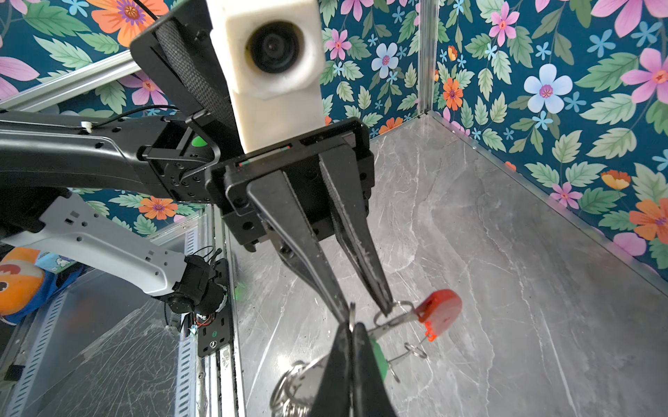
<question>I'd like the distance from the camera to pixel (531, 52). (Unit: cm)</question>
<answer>45.5 cm</answer>
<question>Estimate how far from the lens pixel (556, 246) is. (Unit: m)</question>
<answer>0.456 m</answer>
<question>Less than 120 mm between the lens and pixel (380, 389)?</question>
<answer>yes</answer>
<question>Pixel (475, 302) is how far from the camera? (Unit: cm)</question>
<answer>43.0 cm</answer>
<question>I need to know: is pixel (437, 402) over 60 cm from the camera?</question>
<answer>no</answer>
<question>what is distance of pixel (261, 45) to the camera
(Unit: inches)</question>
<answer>3.6 in</answer>
